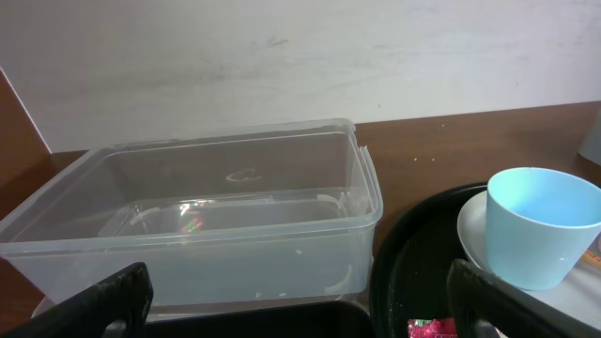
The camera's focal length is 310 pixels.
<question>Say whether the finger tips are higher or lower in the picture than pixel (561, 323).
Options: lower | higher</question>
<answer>higher</answer>
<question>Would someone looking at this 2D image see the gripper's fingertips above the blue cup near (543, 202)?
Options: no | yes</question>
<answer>no</answer>
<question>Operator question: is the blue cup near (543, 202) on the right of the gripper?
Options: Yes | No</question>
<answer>Yes</answer>
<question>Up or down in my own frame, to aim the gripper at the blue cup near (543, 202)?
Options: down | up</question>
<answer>down</answer>
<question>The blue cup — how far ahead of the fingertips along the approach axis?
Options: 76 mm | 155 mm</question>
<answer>155 mm</answer>
